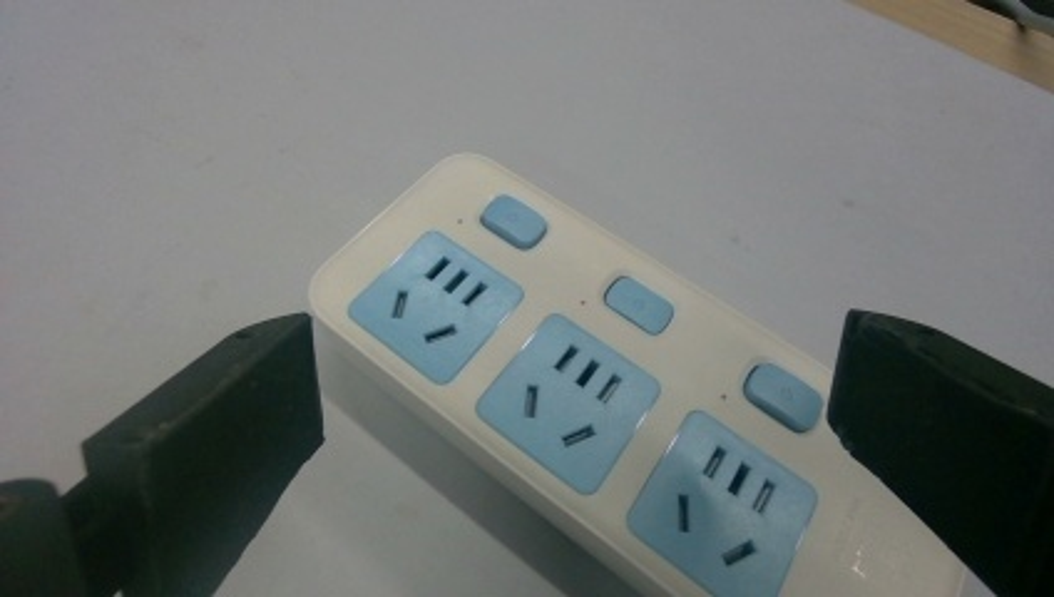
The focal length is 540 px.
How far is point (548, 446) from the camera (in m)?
0.12
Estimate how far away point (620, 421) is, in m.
0.13
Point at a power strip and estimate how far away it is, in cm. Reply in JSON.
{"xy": [625, 399], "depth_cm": 13.1}
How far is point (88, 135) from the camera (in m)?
0.20
